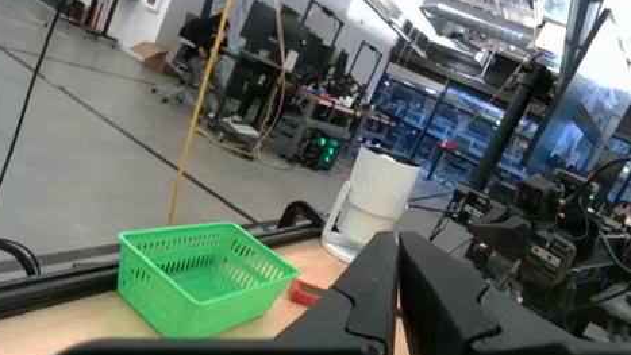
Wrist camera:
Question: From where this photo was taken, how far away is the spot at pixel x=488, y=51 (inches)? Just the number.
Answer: 170.0

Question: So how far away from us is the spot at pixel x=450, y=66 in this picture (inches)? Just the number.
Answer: 176.5

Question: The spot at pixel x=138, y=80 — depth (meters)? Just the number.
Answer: 5.031

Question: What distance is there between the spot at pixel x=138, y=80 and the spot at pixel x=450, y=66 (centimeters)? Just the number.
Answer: 343.2

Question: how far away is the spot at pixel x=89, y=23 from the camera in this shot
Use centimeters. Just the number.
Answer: 555.6

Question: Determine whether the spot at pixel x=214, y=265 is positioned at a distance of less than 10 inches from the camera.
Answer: no

